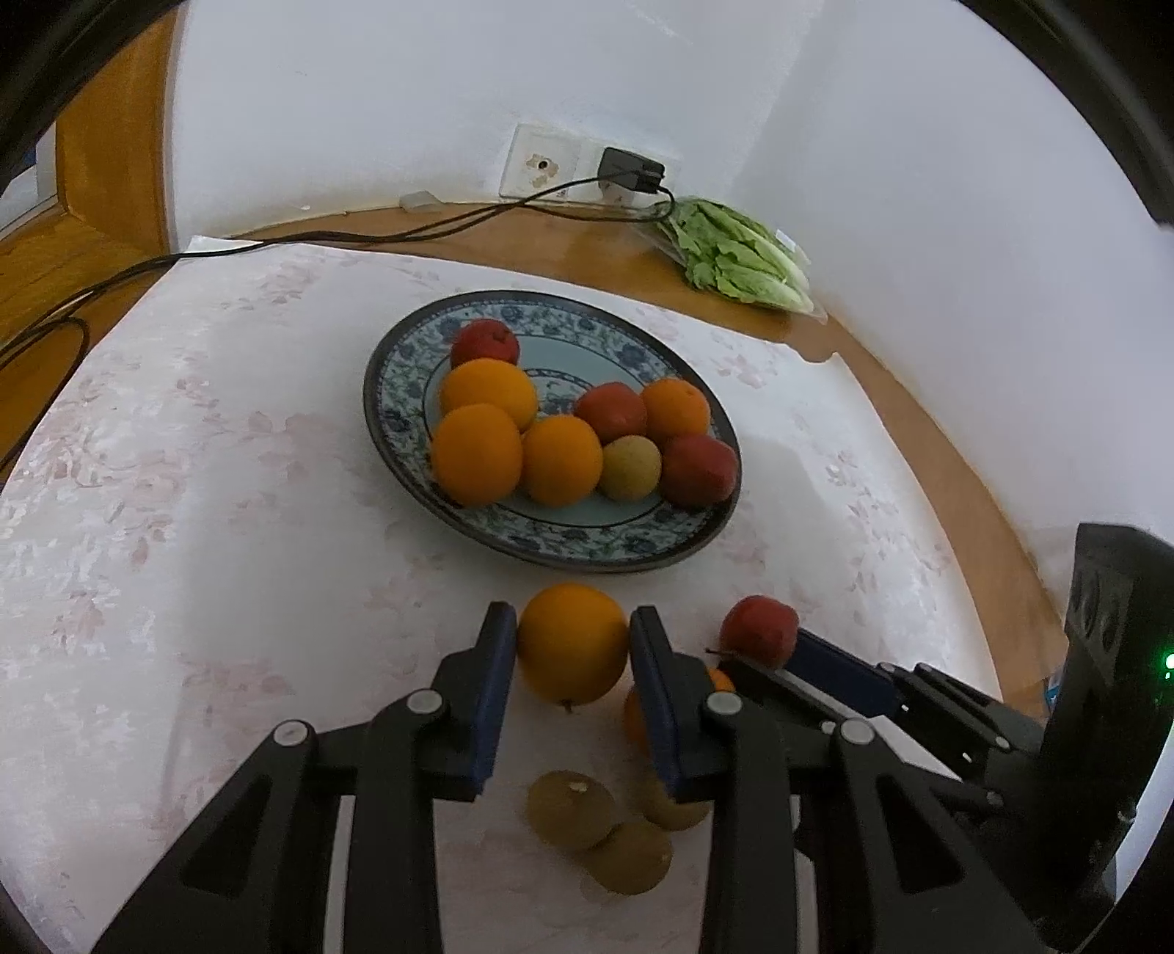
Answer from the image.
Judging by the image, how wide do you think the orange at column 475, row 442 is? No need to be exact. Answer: Somewhere near 0.03 m.
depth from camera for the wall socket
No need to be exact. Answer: Maybe 0.38 m.
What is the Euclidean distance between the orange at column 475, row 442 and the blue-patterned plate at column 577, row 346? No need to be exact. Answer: 0.13 m
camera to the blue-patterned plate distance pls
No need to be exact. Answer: I'd estimate 0.24 m.
